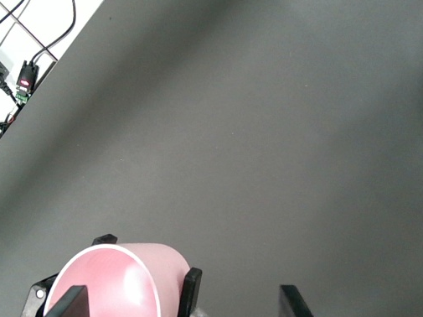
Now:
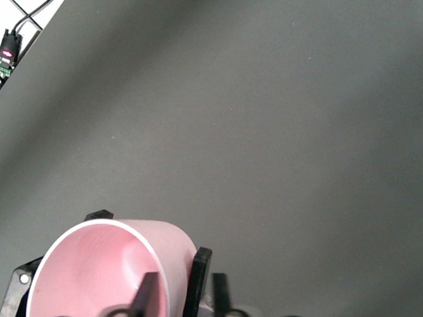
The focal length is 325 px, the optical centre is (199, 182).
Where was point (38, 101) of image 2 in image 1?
[52, 126]
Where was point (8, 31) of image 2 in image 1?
[26, 62]
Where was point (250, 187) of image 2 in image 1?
[252, 207]
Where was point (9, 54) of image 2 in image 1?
[26, 83]
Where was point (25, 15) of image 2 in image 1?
[42, 48]
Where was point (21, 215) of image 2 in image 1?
[33, 233]
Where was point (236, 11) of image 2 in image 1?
[237, 43]
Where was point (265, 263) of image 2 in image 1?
[268, 282]
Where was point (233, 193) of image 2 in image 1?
[235, 213]
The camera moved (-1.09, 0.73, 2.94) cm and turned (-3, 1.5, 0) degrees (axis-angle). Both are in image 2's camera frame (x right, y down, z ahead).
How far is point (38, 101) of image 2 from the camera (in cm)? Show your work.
Match in image 1: (52, 126)
Lens distortion: small
Without the rotation = (52, 126) rotated by (3, -1.5, 0) degrees = (40, 107)
Disparity in y = 107 − 101 = 6 px, too small to triangulate
Depth ≈ 66.8 cm
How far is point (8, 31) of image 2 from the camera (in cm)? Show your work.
Match in image 1: (26, 62)
Lens distortion: small
Without the rotation = (26, 62) rotated by (3, -1.5, 0) degrees = (11, 40)
Disparity in y = 40 − 31 = 9 px, too small to triangulate
Depth ≈ 64.2 cm
